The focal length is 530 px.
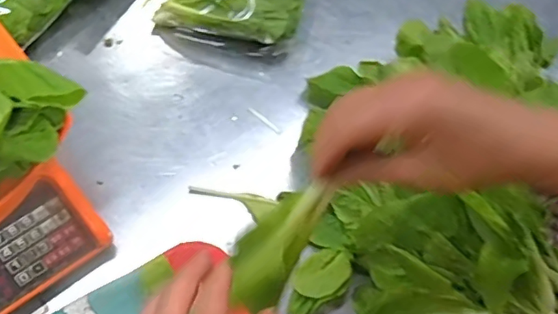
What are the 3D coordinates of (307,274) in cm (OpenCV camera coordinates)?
(2.8, 12.9, 59.2)

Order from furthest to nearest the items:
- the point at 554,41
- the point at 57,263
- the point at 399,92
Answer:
the point at 554,41 > the point at 57,263 > the point at 399,92

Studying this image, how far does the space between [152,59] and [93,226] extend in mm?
273

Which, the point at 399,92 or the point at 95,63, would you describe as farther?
the point at 95,63

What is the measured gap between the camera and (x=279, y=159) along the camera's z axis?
663mm

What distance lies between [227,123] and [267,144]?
0.058 metres

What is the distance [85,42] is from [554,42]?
63.5 centimetres

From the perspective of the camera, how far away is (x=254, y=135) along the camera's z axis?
680 millimetres

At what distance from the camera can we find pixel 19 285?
50.1 cm

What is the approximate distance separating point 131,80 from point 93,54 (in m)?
0.074

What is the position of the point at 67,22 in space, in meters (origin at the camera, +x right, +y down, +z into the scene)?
(-0.297, -0.189, 0.716)

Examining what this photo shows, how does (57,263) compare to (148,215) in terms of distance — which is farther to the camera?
(148,215)

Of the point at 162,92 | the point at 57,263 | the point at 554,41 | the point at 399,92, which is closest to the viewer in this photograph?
the point at 399,92

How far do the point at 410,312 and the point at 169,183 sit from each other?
0.295m

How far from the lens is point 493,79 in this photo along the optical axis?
2.010ft

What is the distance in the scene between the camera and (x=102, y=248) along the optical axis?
544 mm

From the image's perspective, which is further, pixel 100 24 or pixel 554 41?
pixel 554 41

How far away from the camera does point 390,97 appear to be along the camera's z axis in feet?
1.057

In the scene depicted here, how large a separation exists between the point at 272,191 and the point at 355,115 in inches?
12.44

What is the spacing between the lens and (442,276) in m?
0.558

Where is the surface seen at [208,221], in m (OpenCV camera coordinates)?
(-0.083, 0.075, 0.612)

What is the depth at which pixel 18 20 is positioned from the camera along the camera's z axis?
0.646m

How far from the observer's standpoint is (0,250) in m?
0.491
